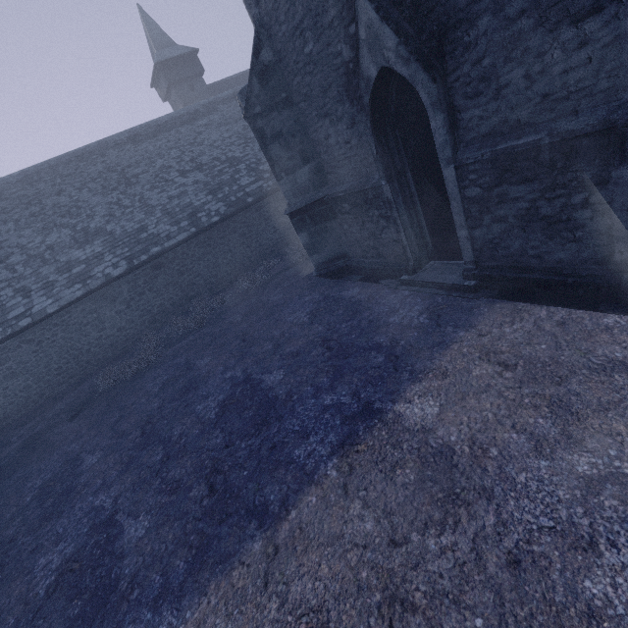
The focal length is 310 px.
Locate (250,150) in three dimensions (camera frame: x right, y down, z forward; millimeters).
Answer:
(-3540, -9138, 17562)

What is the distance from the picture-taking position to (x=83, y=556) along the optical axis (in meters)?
4.84

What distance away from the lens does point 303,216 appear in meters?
8.99

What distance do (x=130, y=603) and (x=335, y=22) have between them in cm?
939

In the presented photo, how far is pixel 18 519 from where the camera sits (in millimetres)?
6492

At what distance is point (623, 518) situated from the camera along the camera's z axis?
2.60 meters

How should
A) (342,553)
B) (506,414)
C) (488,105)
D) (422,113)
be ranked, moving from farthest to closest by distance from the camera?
(422,113) → (488,105) → (506,414) → (342,553)

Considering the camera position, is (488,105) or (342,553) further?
(488,105)

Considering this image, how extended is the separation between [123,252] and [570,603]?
53.0 ft

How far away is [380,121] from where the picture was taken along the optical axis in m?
6.16

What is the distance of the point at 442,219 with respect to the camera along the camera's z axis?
6.71 metres

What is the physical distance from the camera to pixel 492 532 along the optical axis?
2.90 m

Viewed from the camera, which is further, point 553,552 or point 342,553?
point 342,553

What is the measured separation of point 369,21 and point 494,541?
7020 mm

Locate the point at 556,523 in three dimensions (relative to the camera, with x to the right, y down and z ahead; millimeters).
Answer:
(2130, 1837, 2754)

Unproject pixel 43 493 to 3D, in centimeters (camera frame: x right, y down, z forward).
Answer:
(-596, 395, 693)

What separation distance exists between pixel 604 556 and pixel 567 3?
17.8ft

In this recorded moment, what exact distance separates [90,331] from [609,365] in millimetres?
16033

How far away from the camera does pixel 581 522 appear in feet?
8.83

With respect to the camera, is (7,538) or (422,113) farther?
(7,538)

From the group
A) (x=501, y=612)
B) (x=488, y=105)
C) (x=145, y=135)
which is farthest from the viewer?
(x=145, y=135)

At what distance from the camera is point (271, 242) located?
16.6 metres

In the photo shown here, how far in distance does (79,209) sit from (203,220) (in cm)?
588
